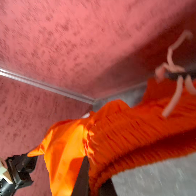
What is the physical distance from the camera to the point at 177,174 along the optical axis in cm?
41.2

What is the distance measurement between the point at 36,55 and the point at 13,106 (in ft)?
1.28

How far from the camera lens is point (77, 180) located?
6.6 cm

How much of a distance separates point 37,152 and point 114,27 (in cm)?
43.3

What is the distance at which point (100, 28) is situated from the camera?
357 mm

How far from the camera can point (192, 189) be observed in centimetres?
37.4

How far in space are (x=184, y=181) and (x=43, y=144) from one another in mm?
437

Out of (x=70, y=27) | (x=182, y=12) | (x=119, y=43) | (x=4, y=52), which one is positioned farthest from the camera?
(x=4, y=52)

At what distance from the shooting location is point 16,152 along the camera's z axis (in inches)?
27.53

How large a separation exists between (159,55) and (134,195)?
521 mm

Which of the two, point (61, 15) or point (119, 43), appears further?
point (119, 43)

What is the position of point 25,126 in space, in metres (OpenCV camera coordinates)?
(-0.456, 0.170, 0.747)

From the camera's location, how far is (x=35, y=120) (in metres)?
0.78

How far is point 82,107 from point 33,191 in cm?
58.4

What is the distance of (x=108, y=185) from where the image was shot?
65 mm

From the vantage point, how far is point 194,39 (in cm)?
36.5

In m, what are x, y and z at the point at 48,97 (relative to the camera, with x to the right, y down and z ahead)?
(-0.361, -0.005, 0.853)

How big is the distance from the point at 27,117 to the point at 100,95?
0.52m

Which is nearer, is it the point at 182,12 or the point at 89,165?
the point at 89,165

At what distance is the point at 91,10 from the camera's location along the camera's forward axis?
306mm

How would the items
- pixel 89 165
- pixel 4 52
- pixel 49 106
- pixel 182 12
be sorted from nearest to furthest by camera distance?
pixel 89 165 < pixel 182 12 < pixel 4 52 < pixel 49 106

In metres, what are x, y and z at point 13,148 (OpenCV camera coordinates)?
(-0.496, 0.277, 0.696)

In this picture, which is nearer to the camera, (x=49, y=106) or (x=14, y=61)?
(x=14, y=61)
